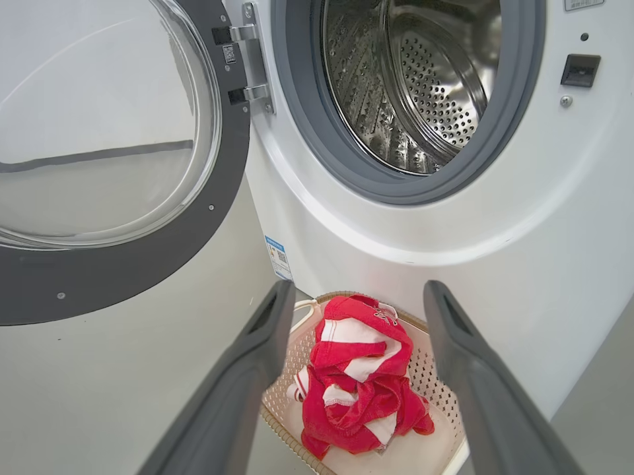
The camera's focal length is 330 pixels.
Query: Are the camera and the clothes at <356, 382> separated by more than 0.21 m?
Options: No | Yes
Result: Yes
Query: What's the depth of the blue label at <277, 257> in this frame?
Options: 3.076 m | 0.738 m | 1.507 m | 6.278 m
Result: 0.738 m
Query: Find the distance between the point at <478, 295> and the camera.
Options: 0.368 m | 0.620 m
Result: 0.368 m
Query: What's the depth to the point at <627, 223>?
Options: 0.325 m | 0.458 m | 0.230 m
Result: 0.230 m
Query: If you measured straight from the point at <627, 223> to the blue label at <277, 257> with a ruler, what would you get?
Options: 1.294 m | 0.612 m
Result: 0.612 m
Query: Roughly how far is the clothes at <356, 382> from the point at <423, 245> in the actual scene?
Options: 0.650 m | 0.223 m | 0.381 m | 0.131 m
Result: 0.223 m
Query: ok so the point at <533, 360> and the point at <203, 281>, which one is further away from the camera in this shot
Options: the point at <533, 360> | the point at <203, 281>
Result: the point at <203, 281>
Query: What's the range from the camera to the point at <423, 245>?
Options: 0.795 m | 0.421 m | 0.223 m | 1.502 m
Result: 0.421 m
